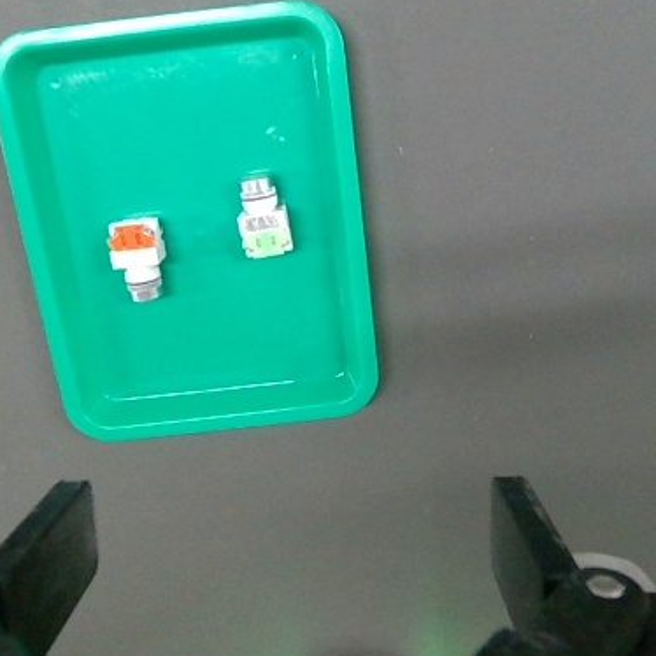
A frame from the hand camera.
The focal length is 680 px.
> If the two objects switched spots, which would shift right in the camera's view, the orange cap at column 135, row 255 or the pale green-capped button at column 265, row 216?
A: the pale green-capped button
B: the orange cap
B
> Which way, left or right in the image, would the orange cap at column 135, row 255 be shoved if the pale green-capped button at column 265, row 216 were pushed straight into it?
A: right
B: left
B
